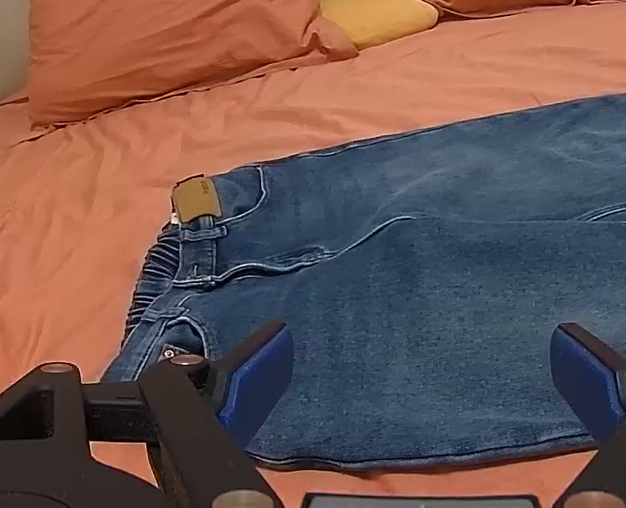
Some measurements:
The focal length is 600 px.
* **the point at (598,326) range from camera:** 404 millimetres.
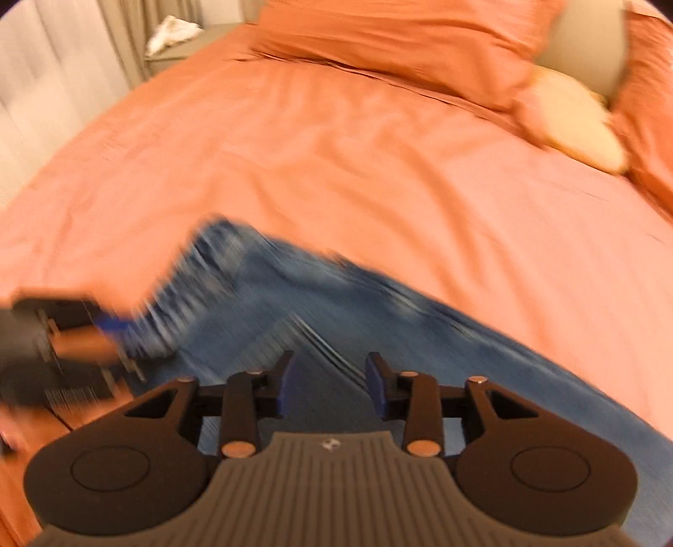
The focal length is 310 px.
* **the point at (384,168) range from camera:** 354 millimetres.
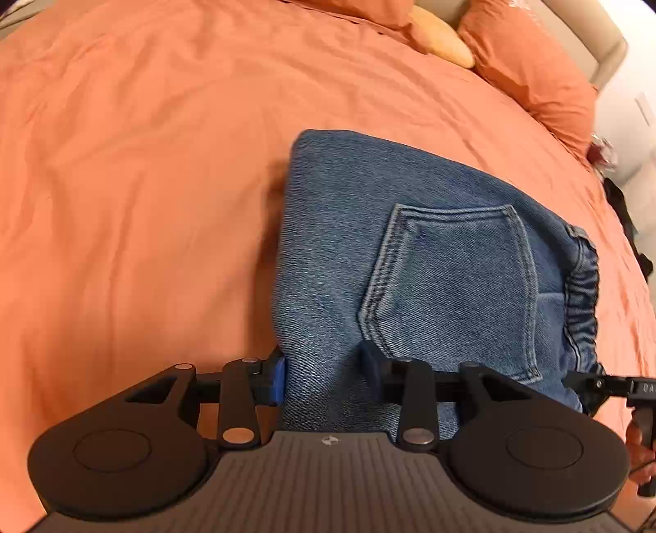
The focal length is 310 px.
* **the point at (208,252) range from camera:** 160 millimetres.
